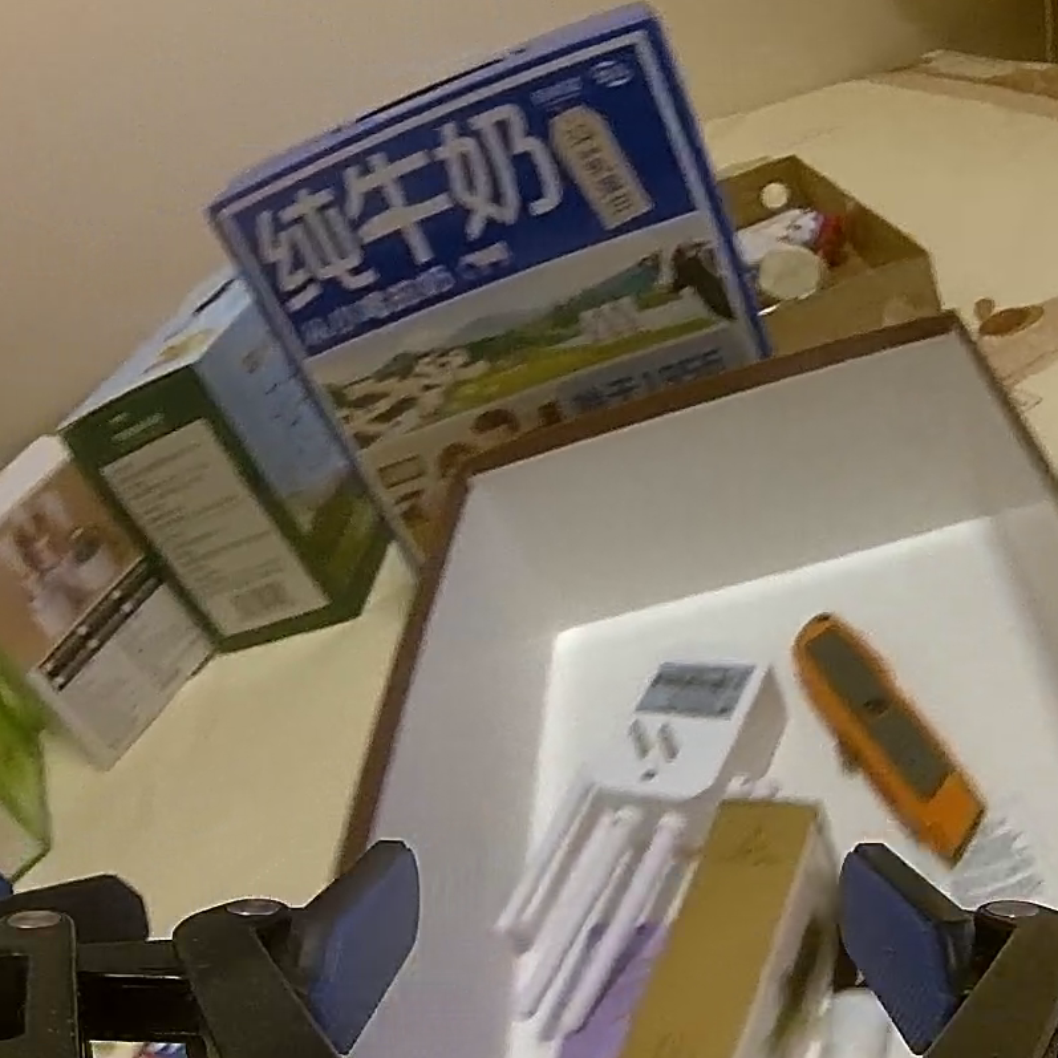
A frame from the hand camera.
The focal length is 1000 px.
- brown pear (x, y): brown pear not visible
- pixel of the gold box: (726, 968)
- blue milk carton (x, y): (486, 263)
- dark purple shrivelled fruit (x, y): not in view
